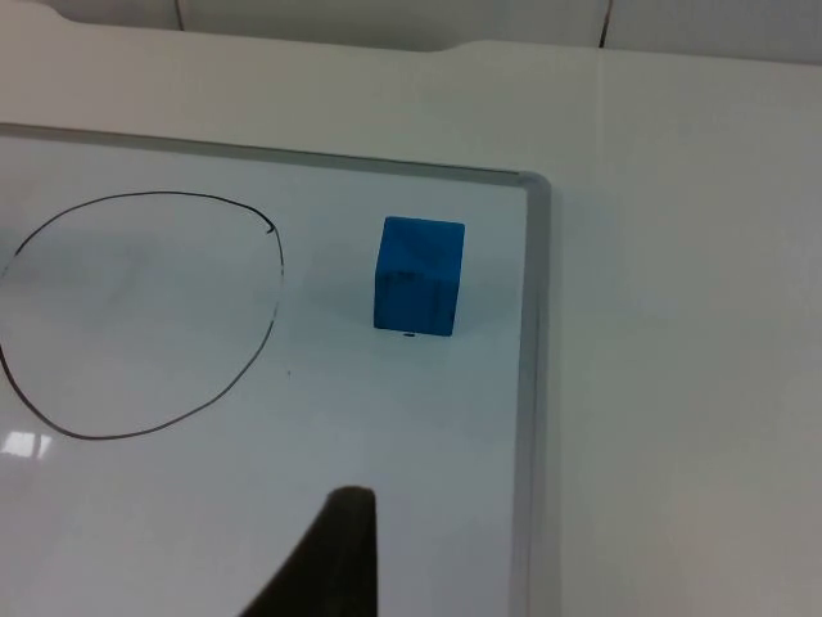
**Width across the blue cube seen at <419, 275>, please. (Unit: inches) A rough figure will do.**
2 inches.

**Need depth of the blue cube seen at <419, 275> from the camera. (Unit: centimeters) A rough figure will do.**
44 centimeters.

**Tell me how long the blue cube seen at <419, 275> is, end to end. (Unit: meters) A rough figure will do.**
0.07 meters.

